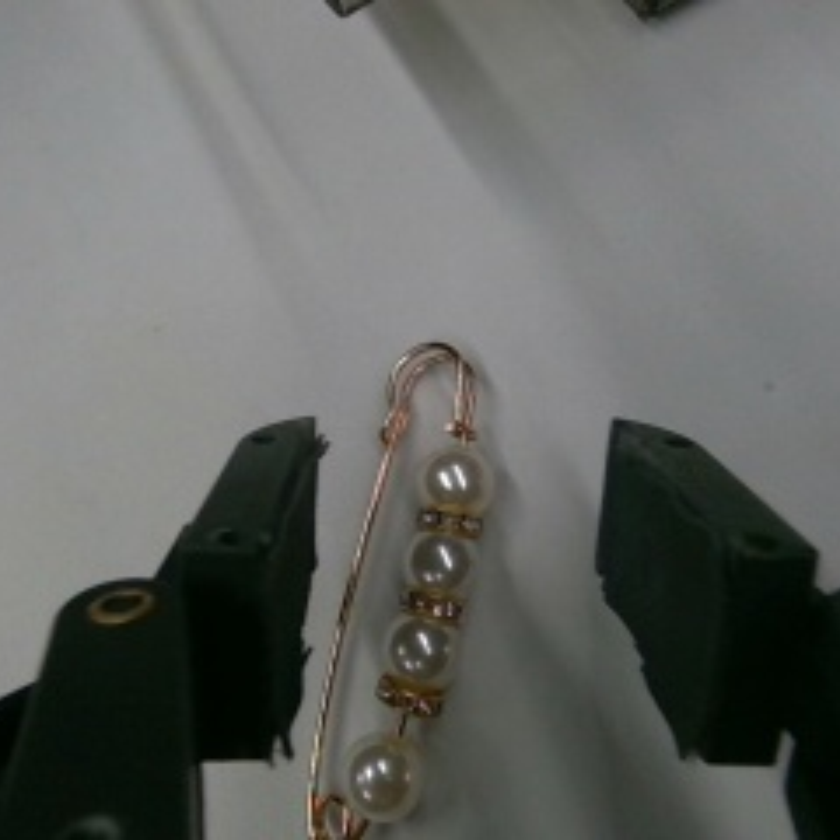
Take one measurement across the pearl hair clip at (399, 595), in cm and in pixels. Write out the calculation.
Real size ≈ 1.9 cm
Edges: (347, 584), (464, 610)
Size in pixels = √((464 - 347)² + (610 - 584)²) = 120 px
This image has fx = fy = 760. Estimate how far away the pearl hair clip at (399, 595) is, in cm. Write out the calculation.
Depth = focal length · real size / size in pixels = 760 · 1.9 / 120 = 12.0 cm
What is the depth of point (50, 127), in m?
0.16
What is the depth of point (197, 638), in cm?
6.9
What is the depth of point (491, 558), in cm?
11.9
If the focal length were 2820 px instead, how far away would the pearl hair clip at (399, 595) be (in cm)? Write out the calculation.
Depth = focal length · real size / size in pixels = 2820 · 1.9 / 120 = 44.6 cm
